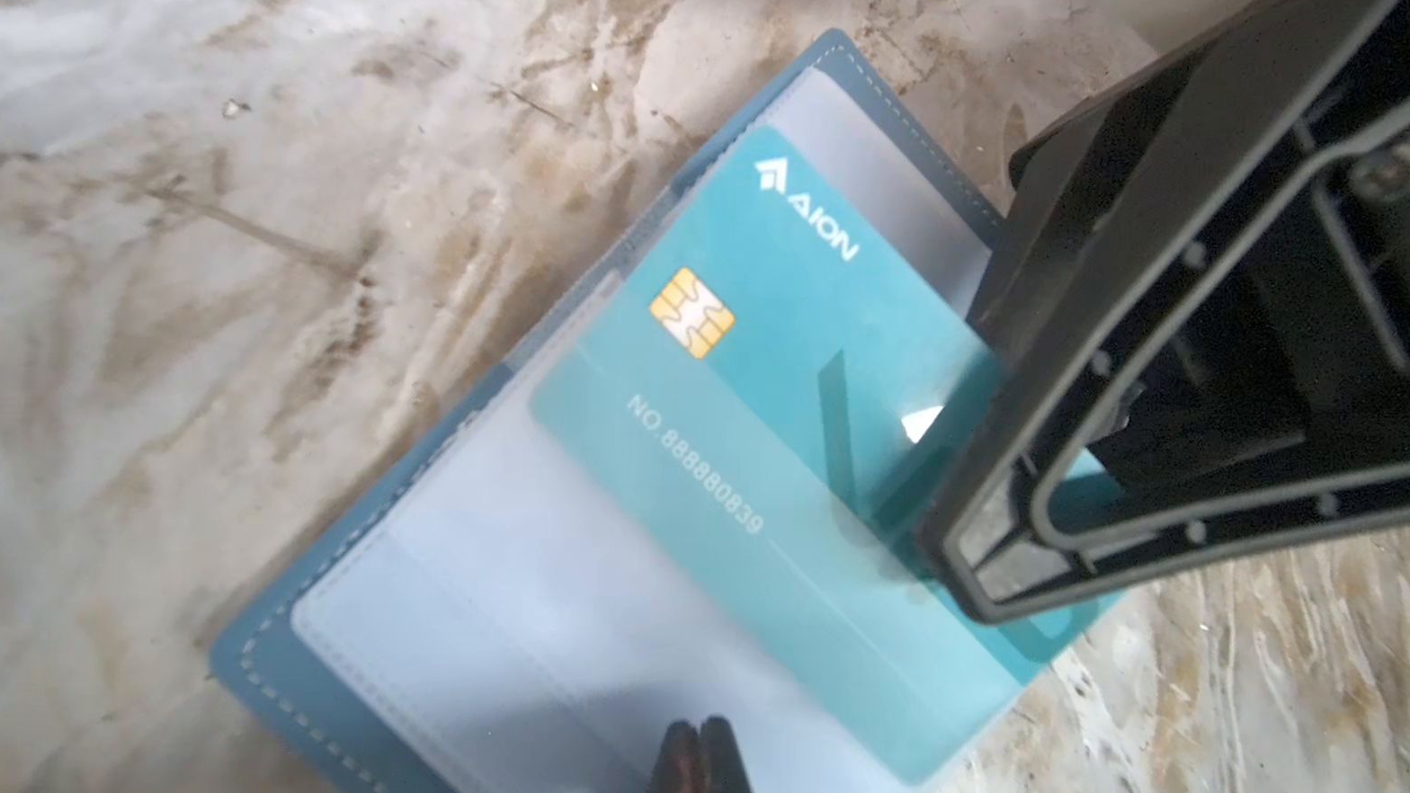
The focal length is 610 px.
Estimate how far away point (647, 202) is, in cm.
13.4
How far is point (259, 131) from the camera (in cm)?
11.1
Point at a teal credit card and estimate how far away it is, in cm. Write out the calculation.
Pixel: (771, 393)
Edges: (705, 589), (969, 328)
Apparent size = √((969 − 705)² + (589 − 328)²) = 371 px
True size ≈ 5.3 cm
Distance from the camera = focal length × true size / apparent size = 610 × 5.3 / 371 = 8.7 cm
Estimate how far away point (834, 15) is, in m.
0.171
